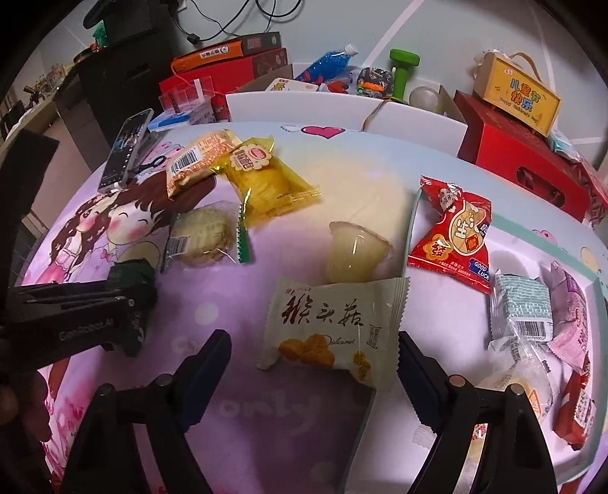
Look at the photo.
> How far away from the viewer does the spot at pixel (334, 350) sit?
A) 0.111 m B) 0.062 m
A
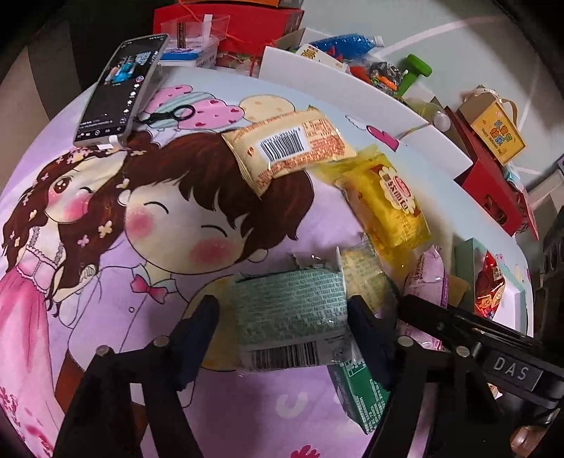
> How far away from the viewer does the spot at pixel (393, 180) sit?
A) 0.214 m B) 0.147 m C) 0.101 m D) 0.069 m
B
